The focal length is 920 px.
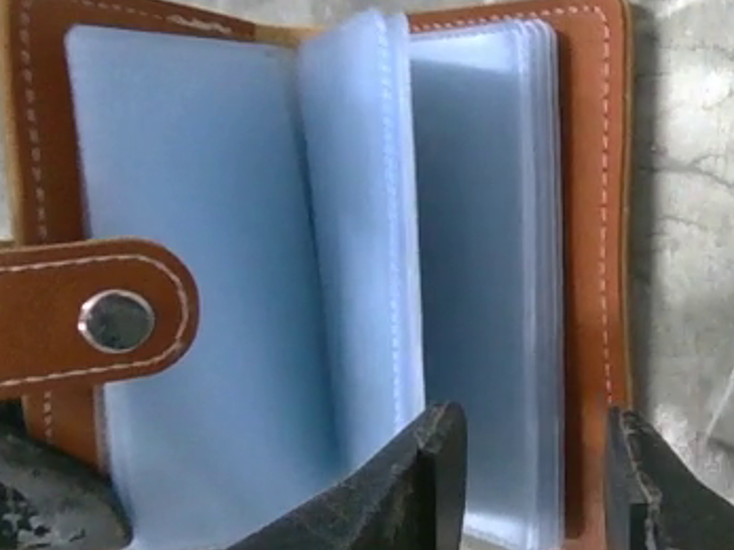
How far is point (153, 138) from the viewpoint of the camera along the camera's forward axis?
0.151m

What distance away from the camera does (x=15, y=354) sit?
143 millimetres

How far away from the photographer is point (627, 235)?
5.93 inches

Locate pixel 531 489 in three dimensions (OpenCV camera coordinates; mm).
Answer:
(29, 38, 158)

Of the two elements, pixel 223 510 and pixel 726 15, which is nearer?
pixel 726 15

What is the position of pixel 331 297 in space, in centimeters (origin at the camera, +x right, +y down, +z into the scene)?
(-0.5, 0.4, 16.4)

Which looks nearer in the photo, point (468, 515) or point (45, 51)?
point (45, 51)

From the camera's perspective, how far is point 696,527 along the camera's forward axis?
0.280 feet

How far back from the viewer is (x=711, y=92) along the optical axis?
0.455ft

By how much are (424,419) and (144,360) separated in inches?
1.73

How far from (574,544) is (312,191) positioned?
79 millimetres

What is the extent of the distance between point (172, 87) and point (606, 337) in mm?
79

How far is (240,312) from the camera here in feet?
0.528

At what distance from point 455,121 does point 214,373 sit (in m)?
0.058

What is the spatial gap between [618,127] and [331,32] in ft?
0.160

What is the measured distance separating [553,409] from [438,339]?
2.4cm

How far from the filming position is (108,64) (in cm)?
14.8

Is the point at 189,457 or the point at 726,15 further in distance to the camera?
the point at 189,457

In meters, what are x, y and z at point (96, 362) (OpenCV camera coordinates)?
(-0.039, 0.013, 0.147)

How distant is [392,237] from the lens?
14.8 cm

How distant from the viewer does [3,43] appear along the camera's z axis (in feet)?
0.476
